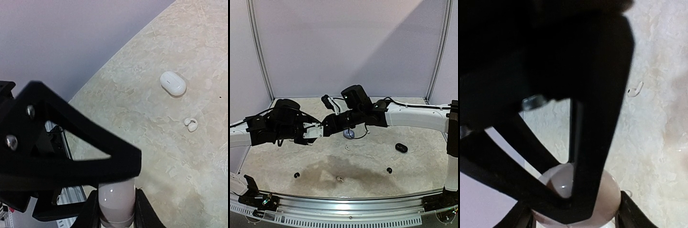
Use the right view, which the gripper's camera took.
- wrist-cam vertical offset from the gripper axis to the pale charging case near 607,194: Up 1.6 cm
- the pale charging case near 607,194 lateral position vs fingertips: Right 1.7 cm
